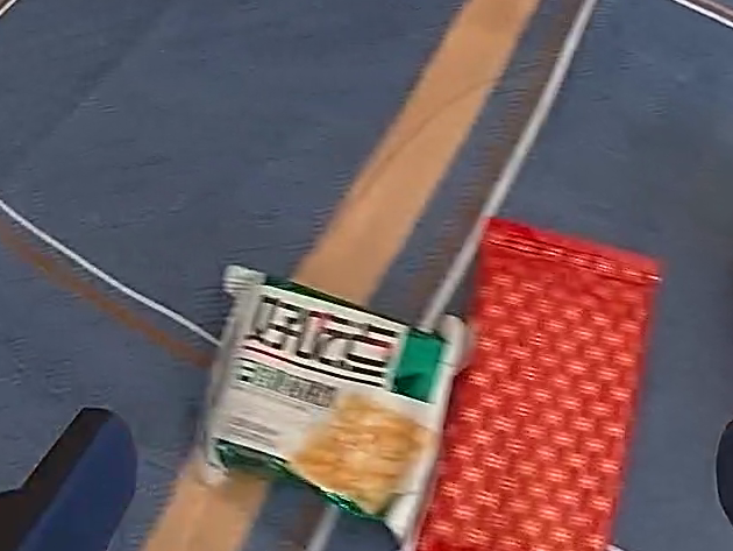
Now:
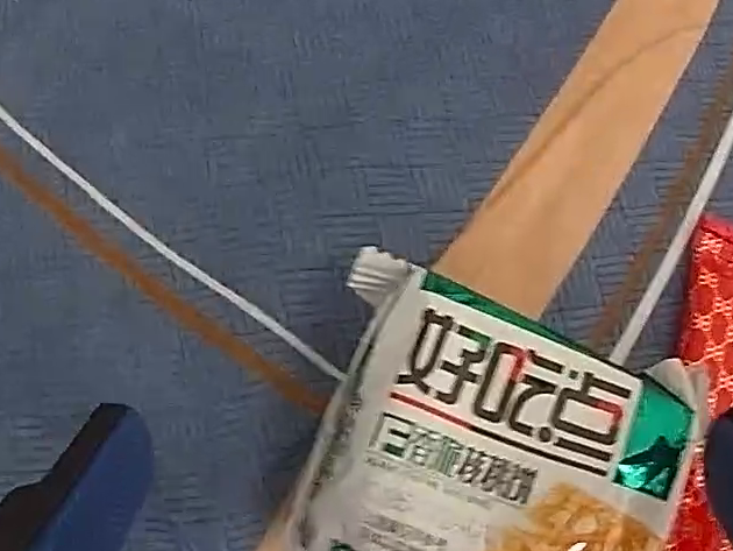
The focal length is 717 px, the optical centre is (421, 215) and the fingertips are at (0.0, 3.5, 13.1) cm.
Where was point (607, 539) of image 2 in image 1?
[390, 431]
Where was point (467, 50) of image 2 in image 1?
[311, 132]
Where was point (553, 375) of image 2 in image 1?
[345, 327]
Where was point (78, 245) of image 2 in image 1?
[70, 292]
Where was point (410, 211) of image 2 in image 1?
[275, 244]
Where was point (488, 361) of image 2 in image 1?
[302, 322]
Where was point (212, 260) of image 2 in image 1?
[153, 290]
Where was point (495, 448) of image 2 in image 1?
[309, 374]
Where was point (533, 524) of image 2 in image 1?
[336, 421]
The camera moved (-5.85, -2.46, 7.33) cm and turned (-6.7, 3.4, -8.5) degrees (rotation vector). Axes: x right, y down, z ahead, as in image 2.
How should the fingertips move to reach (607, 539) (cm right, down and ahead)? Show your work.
In image 1: (390, 431)
Lens distortion: significant, but it mostly cancels in the depth
Without the rotation = (390, 431) rotated by (6.7, -3.4, 8.5) degrees = (324, 334)
Parallax in x = 324 - 607 = -283 px
Pixels from centre = 324 - 421 = -97 px
Depth = (focal length * move right - pixels from centre * move ahead) / parallax = (717 * (-5.85) - (-97) * 7.33) / (-283) = (-4194.45 - (-711.01)) / (-283) = -3483.44 / (-283) = 12.3 cm
Right of the camera ~ 3.5 cm
Down from the camera ~ 6.2 cm
From the fingertips = (right, down, depth) - fingertips = (3.5, 6.2, 12.3) - (0.0, 3.5, 13.1) = (3.5, 2.7, -0.8) cm
If I closed now, would that point be between the fingertips? no
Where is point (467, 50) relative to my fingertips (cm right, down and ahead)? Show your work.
In image 1: (311, 132)
Lens distortion: small
Without the rotation = (311, 132) rotated by (6.7, -3.4, 8.5) degrees = (284, 25)
Parallax in x = 284 - 467 = -183 px
Pixels from centre = 284 - 421 = -137 px
Depth = (focal length * move right - pixels from centre * move ahead) / parallax = (717 * (-5.85) - (-137) * 7.33) / (-183) = (-4194.45 - (-1004.21)) / (-183) = -3190.24 / (-183) = 17.4 cm
Right of the camera = (x - centre x) * depth / focal length = (467 - 421) * 17.4 / 717 = 1.1 cm
Down from the camera = (y - centre y) * depth / focal length = (50 - 215) * 17.4 / 717 = -4.0 cm
From the fingertips = (right, down, depth) - fingertips = (1.1, -4.0, 17.4) - (0.0, 3.5, 13.1) = (1.1, -7.5, 4.3) cm
If I closed now, would that point be between the fingertips? no
